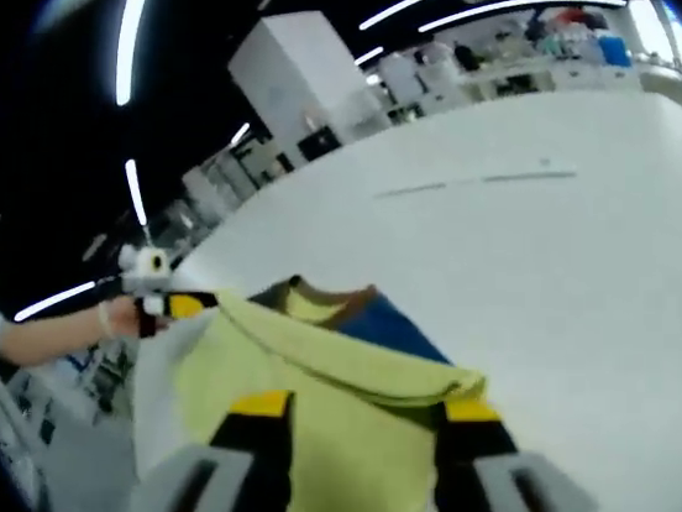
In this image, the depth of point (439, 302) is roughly 6.7in.
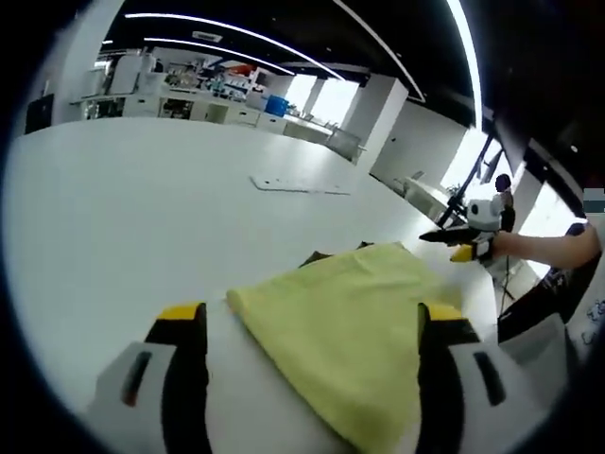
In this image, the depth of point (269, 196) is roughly 14.4in.
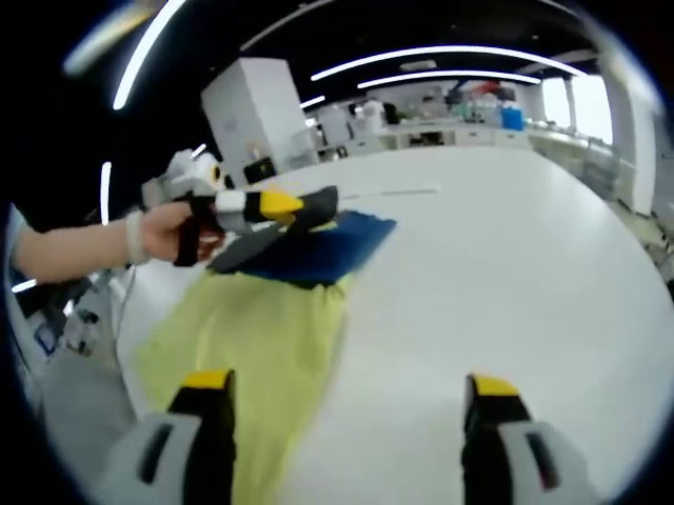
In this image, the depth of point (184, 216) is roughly 7.9in.
